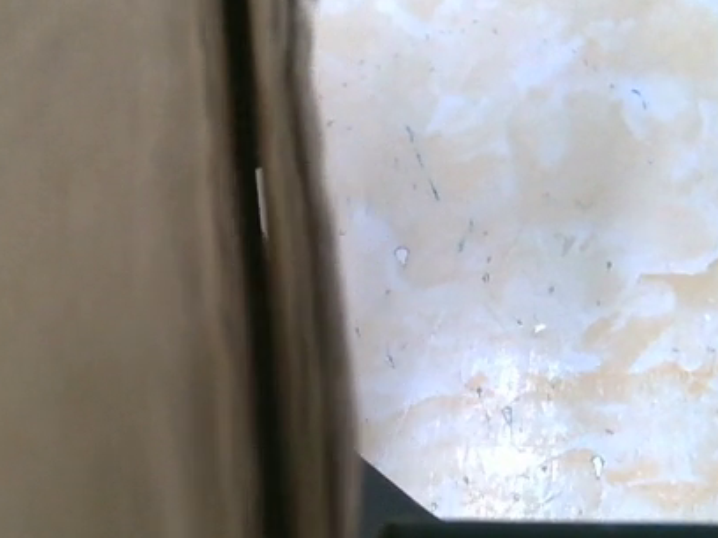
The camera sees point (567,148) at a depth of 21 centimeters.
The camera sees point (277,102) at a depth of 21 centimeters.
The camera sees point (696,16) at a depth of 22 centimeters.
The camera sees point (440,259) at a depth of 21 centimeters.
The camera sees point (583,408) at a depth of 21 centimeters.
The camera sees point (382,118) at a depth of 21 centimeters.
